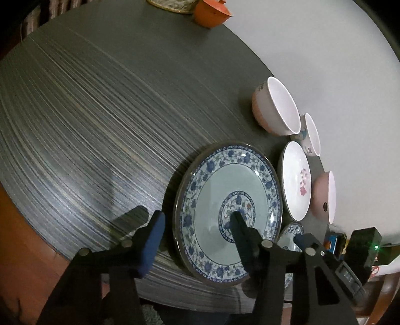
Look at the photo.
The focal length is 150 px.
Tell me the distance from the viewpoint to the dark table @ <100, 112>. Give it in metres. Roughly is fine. 0.13 metres
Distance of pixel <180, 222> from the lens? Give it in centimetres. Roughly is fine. 14 centimetres
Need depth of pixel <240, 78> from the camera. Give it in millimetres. 263 millimetres
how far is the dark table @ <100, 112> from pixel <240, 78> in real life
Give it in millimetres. 264 millimetres
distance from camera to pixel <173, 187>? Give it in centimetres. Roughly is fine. 16 centimetres
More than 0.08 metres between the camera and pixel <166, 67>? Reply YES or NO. YES
